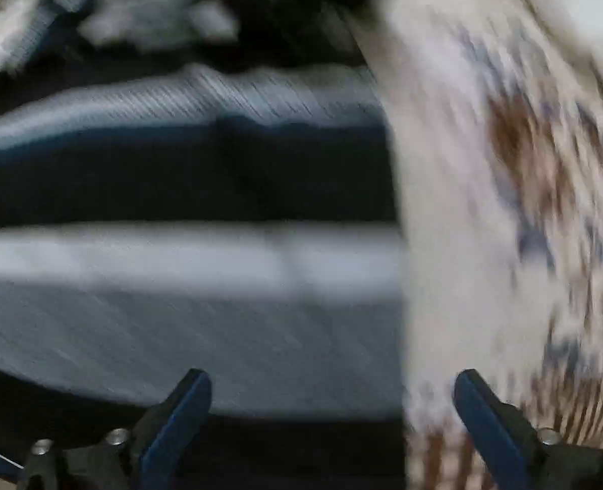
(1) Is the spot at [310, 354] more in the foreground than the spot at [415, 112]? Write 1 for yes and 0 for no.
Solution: 1
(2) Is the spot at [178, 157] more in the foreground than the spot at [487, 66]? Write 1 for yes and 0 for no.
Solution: 1
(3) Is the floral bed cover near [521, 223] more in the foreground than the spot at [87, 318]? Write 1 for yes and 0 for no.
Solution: 0
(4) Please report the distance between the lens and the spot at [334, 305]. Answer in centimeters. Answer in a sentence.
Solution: The range from the camera to the spot at [334, 305] is 17.1 cm.
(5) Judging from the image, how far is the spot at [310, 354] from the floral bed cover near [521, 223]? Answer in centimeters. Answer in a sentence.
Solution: Taking depth into account, the spot at [310, 354] and the floral bed cover near [521, 223] are 19.2 cm apart.
